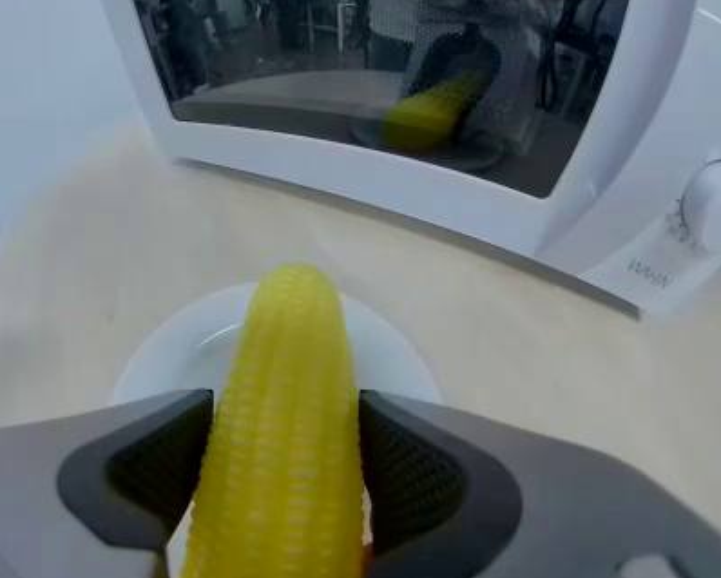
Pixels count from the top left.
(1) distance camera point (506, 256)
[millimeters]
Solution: roughly 184 mm
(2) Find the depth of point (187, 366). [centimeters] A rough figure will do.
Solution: roughly 11 cm
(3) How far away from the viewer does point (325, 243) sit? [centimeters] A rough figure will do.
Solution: roughly 18 cm
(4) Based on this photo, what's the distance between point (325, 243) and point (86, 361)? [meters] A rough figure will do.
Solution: roughly 0.17 m
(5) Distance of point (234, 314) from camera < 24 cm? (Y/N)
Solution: Y
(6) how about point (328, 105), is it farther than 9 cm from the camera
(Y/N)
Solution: Y
